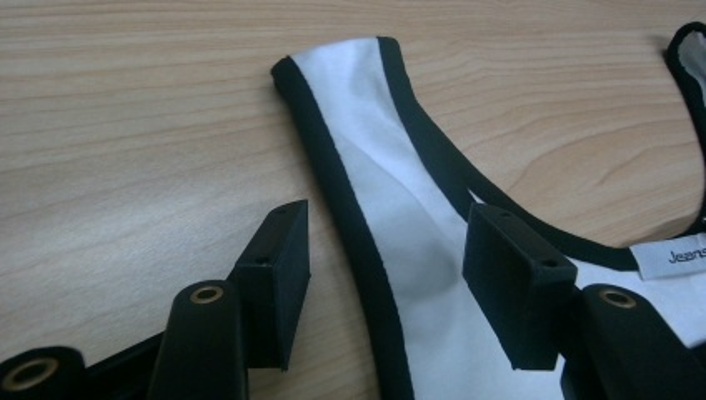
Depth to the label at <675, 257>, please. Depth: 0.141 meters.
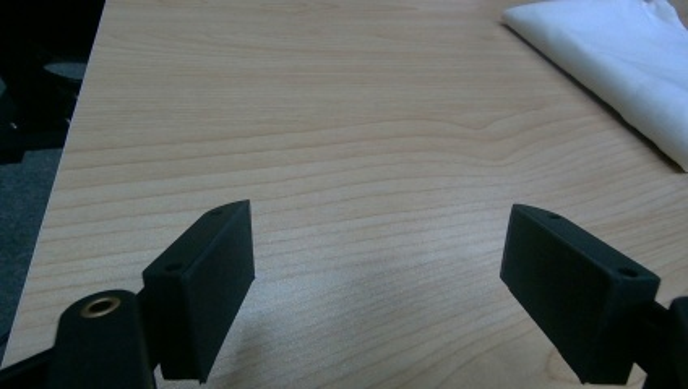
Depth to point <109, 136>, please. Depth: 0.154 meters.
